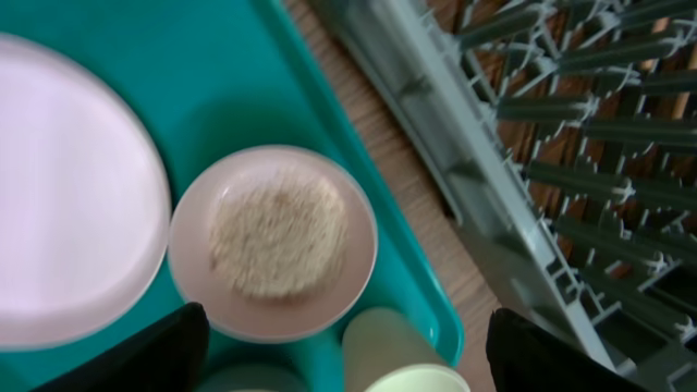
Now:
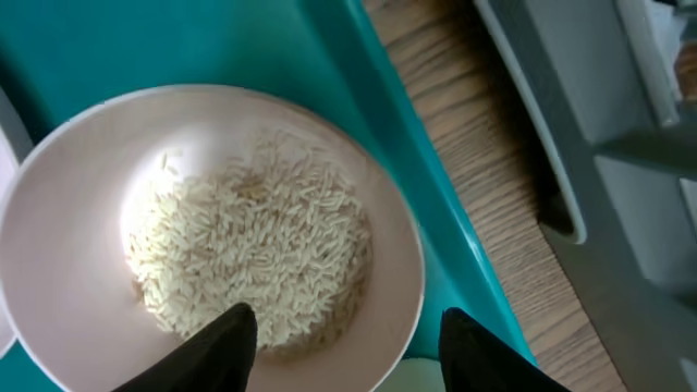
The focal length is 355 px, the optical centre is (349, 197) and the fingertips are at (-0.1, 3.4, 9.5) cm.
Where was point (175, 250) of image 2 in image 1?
[239, 235]
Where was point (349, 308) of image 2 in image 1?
[338, 267]
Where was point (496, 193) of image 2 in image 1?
[417, 200]
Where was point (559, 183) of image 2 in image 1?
[442, 191]
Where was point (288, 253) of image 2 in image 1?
[303, 235]
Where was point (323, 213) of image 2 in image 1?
[322, 212]
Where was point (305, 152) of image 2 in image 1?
[312, 177]
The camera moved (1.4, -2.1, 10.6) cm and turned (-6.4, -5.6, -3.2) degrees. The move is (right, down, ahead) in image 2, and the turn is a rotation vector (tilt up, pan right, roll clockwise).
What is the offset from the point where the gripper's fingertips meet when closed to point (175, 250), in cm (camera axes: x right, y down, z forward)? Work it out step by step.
In image 1: (239, 235)
Lens distortion: small
Without the rotation = (239, 235) rotated by (6.4, 5.6, 3.2) degrees = (276, 190)
Disparity in x = 276 - 175 = 101 px
Pixels from centre = 276 - 349 = -73 px
Depth = (focal length · move right - pixels from centre · move ahead) / disparity = (355 · 1.4 - (-73) · 10.6) / 101 = (497 - (-773.8)) / 101 = 1270.8 / 101 = 12.6 cm
Right of the camera = (x - centre x) · depth / focal length = (175 - 349) · 12.6 / 355 = -6.2 cm
Down from the camera = (y - centre y) · depth / focal length = (250 - 197) · 12.6 / 355 = 1.9 cm
Offset = (right, down, depth) - fingertips = (-6.2, 1.9, 12.6) - (-0.1, 3.4, 9.5) = (-6.1, -1.5, 3.1) cm
Between the fingers? no
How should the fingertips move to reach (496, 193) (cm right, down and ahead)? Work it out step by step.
In image 1: (417, 200)
Lens distortion: small
Without the rotation = (417, 200) rotated by (6.4, 5.6, 3.2) degrees = (455, 165)
Disparity in x = 455 - 496 = -41 px
Pixels from centre = 455 - 349 = 106 px
Depth = (focal length · move right - pixels from centre · move ahead) / disparity = (355 · 1.4 - 106 · 10.6) / (-41) = (497 - 1123.6) / (-41) = -626.6 / (-41) = 15.3 cm
Right of the camera = (x - centre x) · depth / focal length = (496 - 349) · 15.3 / 355 = 6.3 cm
Down from the camera = (y - centre y) · depth / focal length = (193 - 197) · 15.3 / 355 = -0.2 cm
Offset = (right, down, depth) - fingertips = (6.3, -0.2, 15.3) - (-0.1, 3.4, 9.5) = (6.4, -3.6, 5.8) cm
Between the fingers? no
